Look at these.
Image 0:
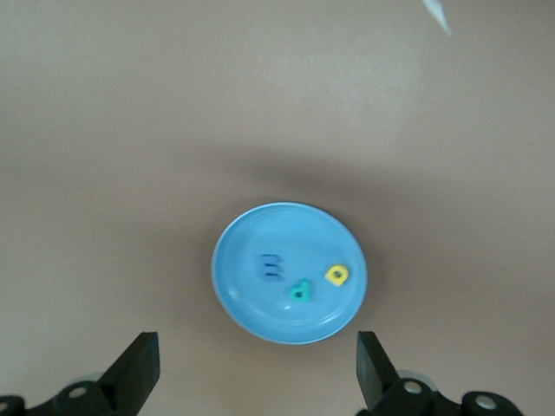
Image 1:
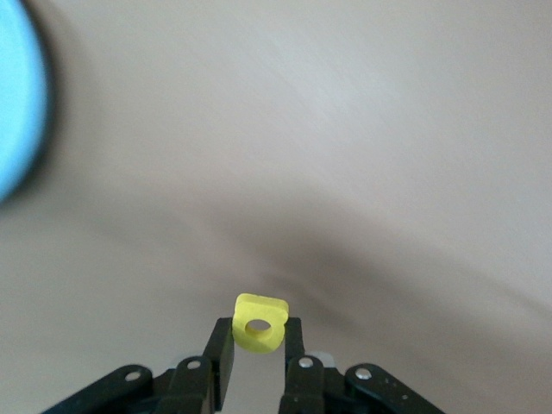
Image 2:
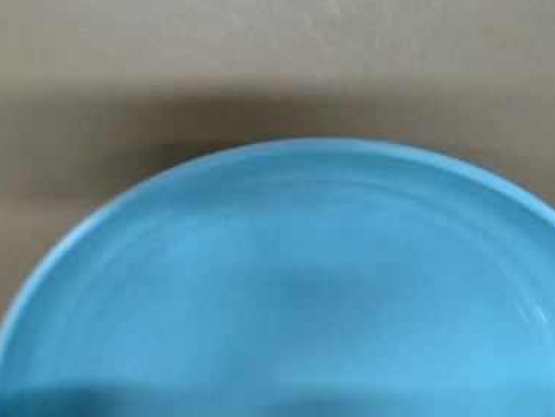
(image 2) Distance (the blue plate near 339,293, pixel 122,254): 6.5 cm
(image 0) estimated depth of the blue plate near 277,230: 43.7 cm
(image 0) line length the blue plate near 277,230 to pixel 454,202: 21.6 cm
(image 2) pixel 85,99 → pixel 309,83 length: 6.2 cm
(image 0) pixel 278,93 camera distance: 39.6 cm
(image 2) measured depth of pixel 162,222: 15.8 cm
